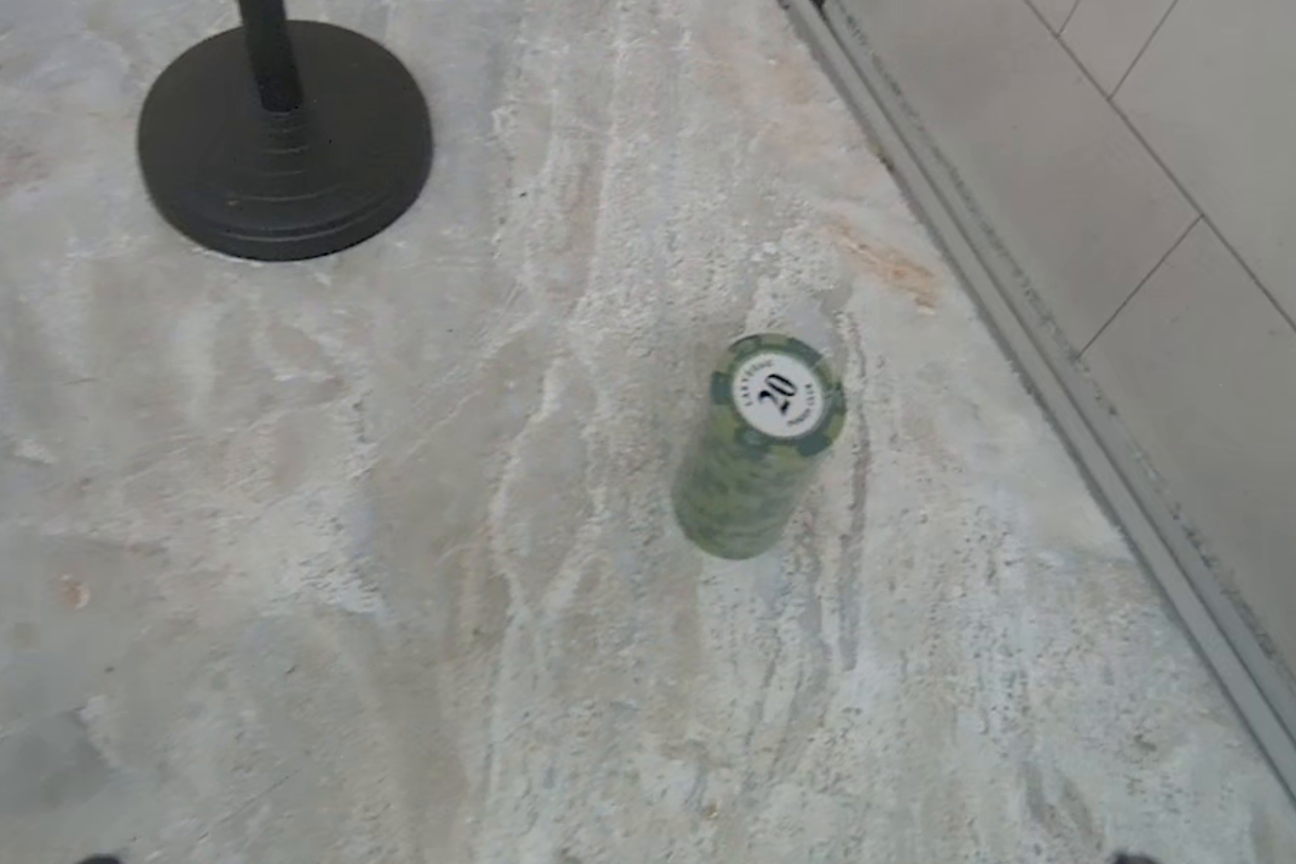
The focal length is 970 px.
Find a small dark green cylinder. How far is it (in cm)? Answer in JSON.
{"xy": [754, 447], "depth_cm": 27.0}
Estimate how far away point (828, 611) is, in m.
0.315
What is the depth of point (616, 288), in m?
0.375
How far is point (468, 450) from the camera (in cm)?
33.4
